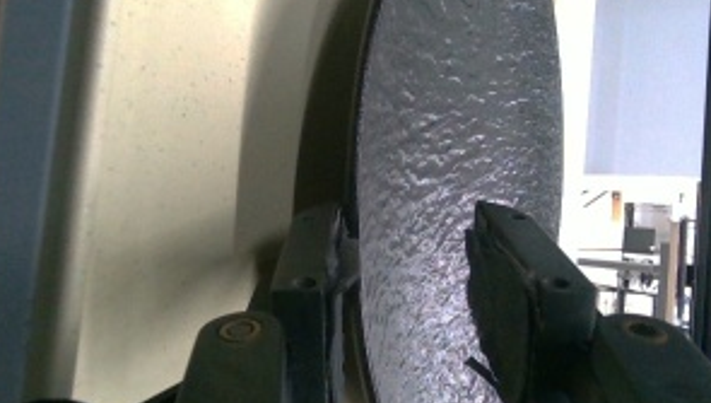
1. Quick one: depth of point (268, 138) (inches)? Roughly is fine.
5 in.
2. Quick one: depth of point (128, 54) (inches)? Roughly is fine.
4 in.
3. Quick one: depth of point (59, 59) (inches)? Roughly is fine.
3 in.
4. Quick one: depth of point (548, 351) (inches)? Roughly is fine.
3 in.
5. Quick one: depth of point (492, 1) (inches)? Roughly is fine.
8 in.
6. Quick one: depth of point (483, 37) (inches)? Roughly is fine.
8 in.
